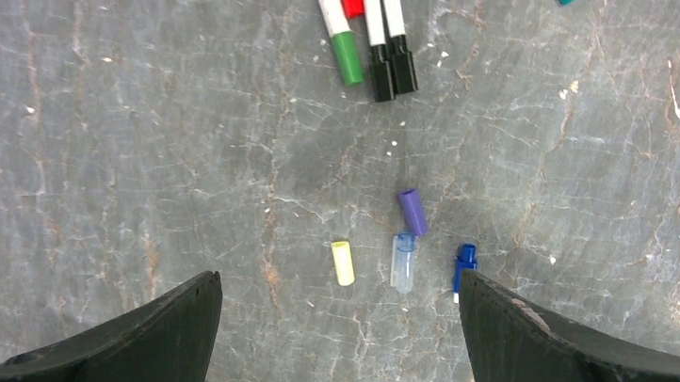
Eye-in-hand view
Euclidean distance to the green cap seen at (x=344, y=46) from fingertips: 15.8 centimetres
the purple cap seen at (x=411, y=197) left-right relation to gripper: right
the purple cap seen at (x=411, y=197) forward offset from the fingertips along the tool axis: 10.3 centimetres
